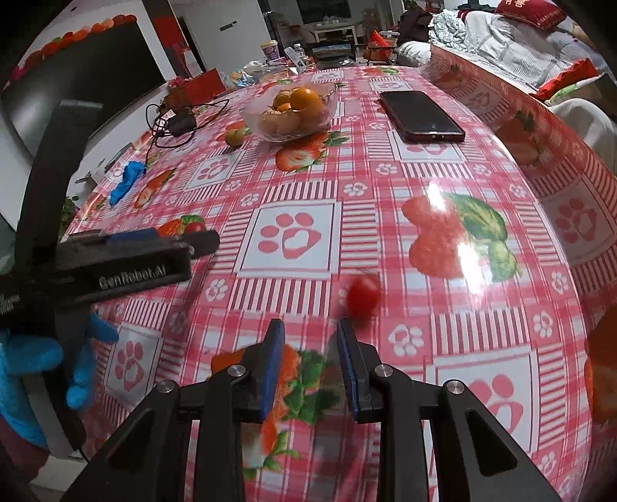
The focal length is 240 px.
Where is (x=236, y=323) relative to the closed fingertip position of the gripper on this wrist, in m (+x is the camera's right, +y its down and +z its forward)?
(-0.048, 0.001, 0.014)

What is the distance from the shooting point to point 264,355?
0.281ft

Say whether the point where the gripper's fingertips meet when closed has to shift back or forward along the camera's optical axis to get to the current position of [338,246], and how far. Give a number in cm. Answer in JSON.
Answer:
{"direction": "forward", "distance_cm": 2.9}

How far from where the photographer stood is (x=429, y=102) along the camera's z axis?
0.799 ft

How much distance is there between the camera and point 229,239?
0.186m

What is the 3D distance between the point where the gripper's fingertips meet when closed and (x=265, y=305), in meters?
0.035

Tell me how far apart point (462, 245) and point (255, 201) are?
6.79 inches

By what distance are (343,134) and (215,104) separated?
0.477m

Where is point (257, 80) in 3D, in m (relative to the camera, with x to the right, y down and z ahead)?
(-0.209, -0.722, 0.716)

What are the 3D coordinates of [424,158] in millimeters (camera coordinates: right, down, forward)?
(108, -100, 191)

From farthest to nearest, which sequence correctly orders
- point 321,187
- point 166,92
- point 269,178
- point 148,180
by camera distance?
point 166,92 → point 148,180 → point 269,178 → point 321,187

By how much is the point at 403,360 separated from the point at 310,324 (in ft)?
0.182

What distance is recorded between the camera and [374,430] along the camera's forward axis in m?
0.093

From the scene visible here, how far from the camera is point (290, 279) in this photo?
0.152 m

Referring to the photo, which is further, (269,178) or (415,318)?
(269,178)

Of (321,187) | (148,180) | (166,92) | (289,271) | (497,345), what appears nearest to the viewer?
(497,345)

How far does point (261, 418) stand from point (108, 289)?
7.9 centimetres

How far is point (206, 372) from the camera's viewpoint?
0.128m

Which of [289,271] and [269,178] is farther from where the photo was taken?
[269,178]

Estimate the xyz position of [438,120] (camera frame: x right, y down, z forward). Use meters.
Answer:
(0.150, -0.169, 0.212)

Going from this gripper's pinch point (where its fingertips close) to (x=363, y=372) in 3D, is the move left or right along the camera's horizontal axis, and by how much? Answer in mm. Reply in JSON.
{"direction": "right", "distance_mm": 18}

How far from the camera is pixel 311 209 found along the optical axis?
18.4 cm

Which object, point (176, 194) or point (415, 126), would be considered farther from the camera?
point (176, 194)

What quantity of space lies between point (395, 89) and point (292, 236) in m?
0.359

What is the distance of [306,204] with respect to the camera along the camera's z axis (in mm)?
188

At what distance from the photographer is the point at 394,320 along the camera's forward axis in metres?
0.122

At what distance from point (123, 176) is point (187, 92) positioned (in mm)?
2143
